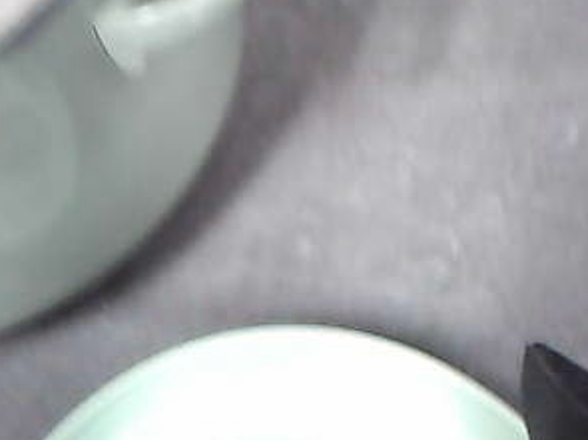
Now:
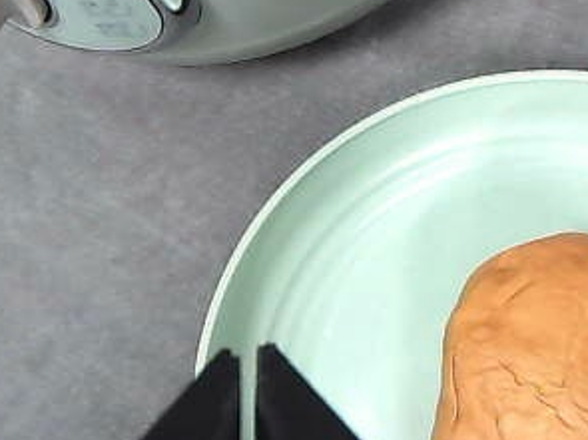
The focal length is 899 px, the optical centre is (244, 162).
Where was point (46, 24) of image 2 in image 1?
out of view
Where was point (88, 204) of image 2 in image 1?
out of view
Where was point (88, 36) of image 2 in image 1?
out of view
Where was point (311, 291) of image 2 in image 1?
out of view
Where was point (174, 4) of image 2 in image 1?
out of view
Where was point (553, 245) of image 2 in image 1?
out of view
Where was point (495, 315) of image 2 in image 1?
out of view
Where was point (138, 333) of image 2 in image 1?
out of view
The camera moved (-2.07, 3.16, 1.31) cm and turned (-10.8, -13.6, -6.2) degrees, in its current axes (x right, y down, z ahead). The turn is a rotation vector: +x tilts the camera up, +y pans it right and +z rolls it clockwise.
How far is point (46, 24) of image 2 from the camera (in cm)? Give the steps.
In image 1: out of view, so can't triangulate
Depth ≈ 29.9 cm
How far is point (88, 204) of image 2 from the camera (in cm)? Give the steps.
In image 1: out of view, so can't triangulate
Depth ≈ 35.0 cm
